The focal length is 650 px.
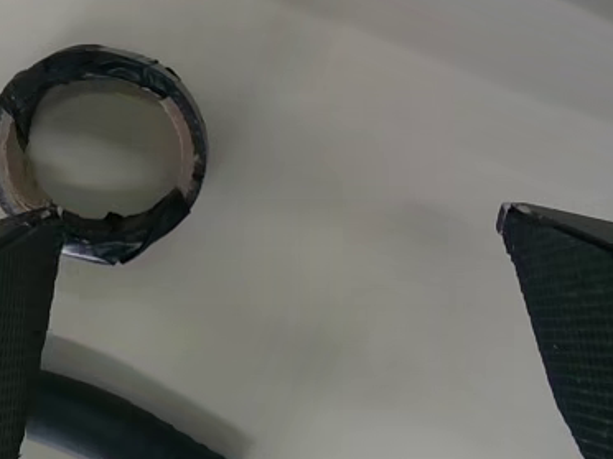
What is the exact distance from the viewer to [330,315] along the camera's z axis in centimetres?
14.5

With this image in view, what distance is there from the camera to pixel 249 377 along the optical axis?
0.499 ft

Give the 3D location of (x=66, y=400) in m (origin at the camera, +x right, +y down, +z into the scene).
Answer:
(-0.052, 0.037, 0.140)

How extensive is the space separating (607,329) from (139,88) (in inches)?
3.75

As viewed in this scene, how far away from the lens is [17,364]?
8.0cm

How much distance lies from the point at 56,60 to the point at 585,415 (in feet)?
0.350

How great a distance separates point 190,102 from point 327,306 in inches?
2.09

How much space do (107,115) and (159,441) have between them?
7.2 centimetres

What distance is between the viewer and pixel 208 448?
0.157 meters

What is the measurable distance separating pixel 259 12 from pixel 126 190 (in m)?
0.047

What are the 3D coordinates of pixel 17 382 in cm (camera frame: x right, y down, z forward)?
(-3.7, 1.9, 8.0)

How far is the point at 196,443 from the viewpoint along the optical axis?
0.492 feet

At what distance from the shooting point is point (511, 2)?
0.431 feet

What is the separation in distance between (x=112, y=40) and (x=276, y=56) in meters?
0.034

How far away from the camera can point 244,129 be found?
0.441 ft

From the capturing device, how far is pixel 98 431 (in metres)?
0.141

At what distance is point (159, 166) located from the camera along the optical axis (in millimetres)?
135

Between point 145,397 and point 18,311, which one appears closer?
point 18,311

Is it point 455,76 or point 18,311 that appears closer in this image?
point 18,311

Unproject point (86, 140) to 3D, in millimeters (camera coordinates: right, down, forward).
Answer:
(-47, -19, 134)
